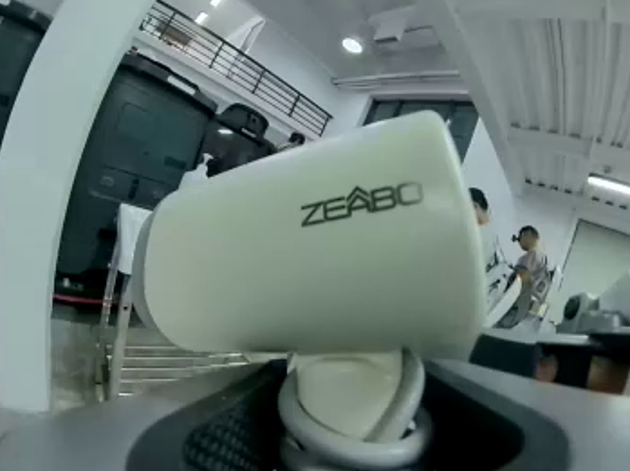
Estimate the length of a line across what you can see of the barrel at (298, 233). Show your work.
Real size: about 7.2 cm
Opposite edges: (279, 154), (329, 354)
Size in pixels = sqrt((329 - 279)^2 + (354 - 154)^2) = 206 px
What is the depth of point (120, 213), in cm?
75.6
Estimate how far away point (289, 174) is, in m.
0.089
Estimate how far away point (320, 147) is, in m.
0.091
